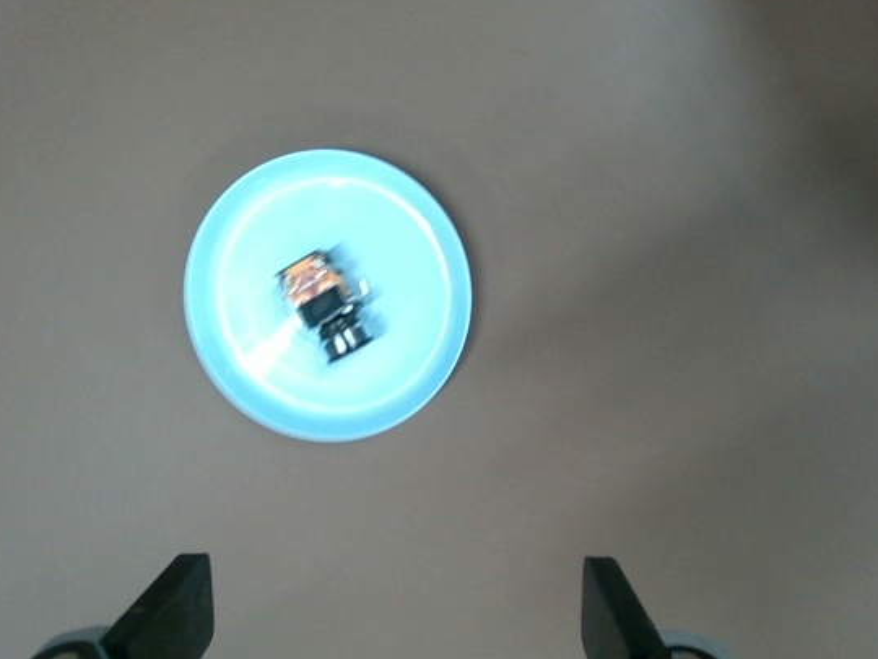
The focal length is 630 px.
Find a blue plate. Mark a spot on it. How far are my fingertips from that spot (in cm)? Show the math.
Where the fingertips would meet: pixel (396, 592), depth ≈ 16.4 cm
Blue plate: pixel (345, 204), depth ≈ 40.6 cm
Forward = object depth - fingertip depth = 40.6 - 16.4 = 24.2 cm
Right of the fingertips ≈ -4.8 cm
Down from the fingertips ≈ -15.8 cm
Straight-line distance = sqrt(forward^2 + right^2 + down^2) = sqrt(24.2^2 + (-4.8)^2 + (-15.8)^2) = 29.3 cm
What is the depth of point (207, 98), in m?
0.409
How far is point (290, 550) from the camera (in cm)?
45.1
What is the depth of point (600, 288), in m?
0.416
